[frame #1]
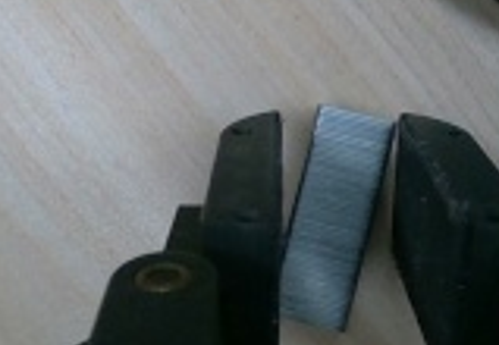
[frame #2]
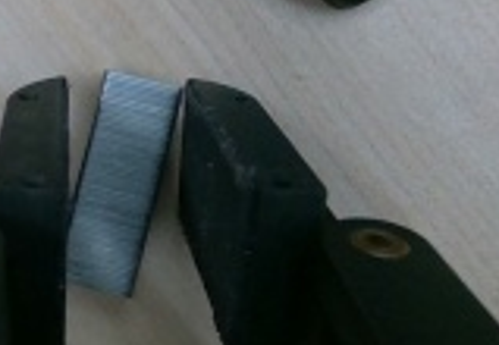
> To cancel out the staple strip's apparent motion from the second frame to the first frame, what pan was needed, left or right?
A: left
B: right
B
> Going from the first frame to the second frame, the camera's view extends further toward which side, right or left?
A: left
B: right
B
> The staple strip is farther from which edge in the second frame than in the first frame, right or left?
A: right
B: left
A
